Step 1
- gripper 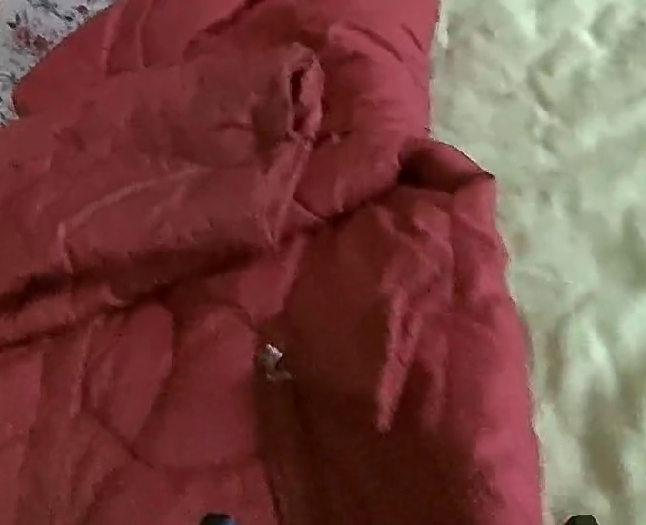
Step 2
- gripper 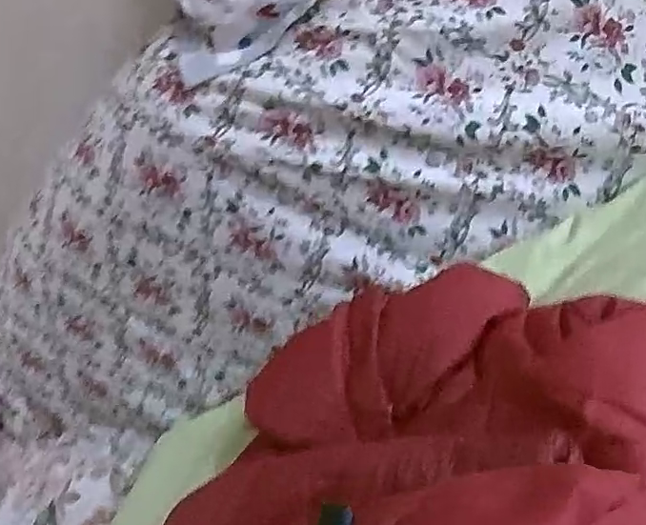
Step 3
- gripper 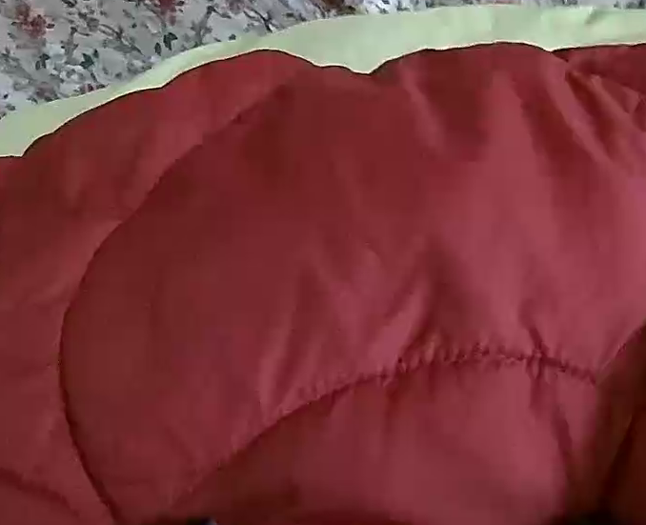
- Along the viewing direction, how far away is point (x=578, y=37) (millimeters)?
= 353
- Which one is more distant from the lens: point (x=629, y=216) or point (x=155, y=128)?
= point (x=155, y=128)
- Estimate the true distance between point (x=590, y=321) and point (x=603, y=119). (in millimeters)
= 57
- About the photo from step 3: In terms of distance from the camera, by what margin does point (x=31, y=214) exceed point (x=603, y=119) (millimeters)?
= 57
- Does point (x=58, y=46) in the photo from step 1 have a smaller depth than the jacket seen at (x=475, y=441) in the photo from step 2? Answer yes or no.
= No
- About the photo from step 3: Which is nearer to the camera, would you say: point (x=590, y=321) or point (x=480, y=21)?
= point (x=590, y=321)
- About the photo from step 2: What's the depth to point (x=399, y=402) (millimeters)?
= 408
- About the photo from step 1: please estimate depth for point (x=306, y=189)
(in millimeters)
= 261
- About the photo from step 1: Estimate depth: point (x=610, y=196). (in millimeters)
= 224
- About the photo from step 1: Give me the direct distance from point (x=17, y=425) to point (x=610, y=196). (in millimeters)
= 313
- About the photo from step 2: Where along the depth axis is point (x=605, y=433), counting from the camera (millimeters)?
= 238
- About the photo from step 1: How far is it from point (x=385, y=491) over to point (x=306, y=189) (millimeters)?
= 151
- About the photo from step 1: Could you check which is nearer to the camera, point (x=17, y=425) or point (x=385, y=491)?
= point (x=385, y=491)
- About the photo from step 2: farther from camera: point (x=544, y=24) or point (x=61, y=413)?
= point (x=61, y=413)
